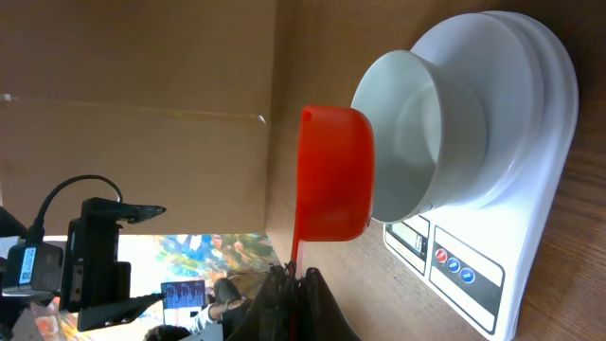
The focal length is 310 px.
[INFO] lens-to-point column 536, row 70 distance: 16.8 centimetres
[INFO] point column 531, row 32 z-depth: 17.9 centimetres
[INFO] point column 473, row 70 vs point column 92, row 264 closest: Point column 473, row 70
